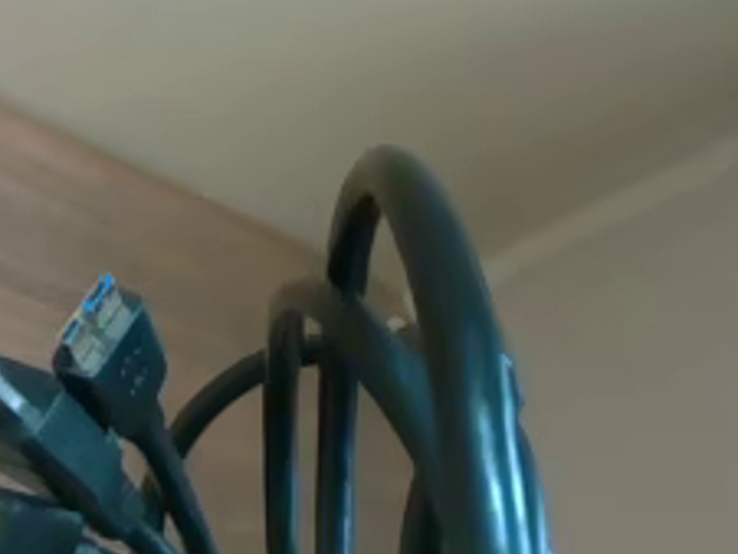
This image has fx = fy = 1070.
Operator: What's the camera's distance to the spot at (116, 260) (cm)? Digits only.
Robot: 61.5
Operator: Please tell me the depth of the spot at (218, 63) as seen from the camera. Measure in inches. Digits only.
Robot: 24.1
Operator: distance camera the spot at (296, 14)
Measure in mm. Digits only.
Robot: 592
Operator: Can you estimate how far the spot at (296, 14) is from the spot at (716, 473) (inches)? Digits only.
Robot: 19.7
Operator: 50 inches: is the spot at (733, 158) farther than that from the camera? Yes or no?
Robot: no
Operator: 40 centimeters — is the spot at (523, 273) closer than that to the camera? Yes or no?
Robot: no
